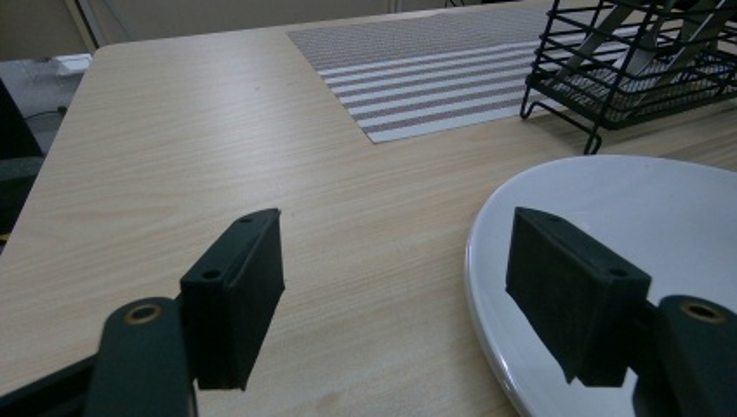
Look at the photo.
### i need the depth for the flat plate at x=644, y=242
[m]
0.191 metres

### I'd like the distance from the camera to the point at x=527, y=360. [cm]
13.9 centimetres

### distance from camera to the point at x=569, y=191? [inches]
8.1 inches

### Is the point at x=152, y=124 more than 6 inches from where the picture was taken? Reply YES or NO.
YES

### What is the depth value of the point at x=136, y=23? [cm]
136.2 centimetres

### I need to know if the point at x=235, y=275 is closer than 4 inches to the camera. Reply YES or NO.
YES

